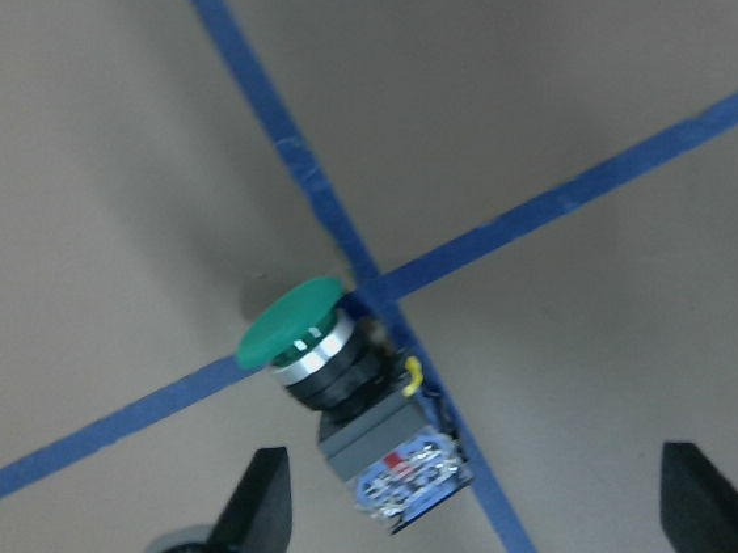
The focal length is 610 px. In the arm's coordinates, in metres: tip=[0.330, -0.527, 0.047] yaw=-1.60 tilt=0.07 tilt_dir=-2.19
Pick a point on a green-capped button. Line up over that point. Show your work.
Green-capped button: pixel (302, 317)
Spot straight below the gripper: (451, 382)
Gap right in the image: about -0.046 m
Gap up in the image: about 0.035 m
Image right, in the arm's axes = (cos(yaw), sin(yaw)) = (cos(-1.60), sin(-1.60)) = (-0.029, -1.000)
Image up, in the arm's axes = (-sin(yaw), cos(yaw)) = (1.000, -0.029)
Move = gap right * image right + gap up * image up = -0.046 * (-0.029, -1.000) + 0.035 * (1.000, -0.029) = (0.036, 0.045) m
New position = tip + move = (0.330, -0.527) + (0.036, 0.045) = (0.366, -0.482) m
Length of the move = sqrt(0.036^2 + 0.045^2) = 0.058 m
Lined up to begin with (within 0.02 m)? 0.058 >= 0.02, so no
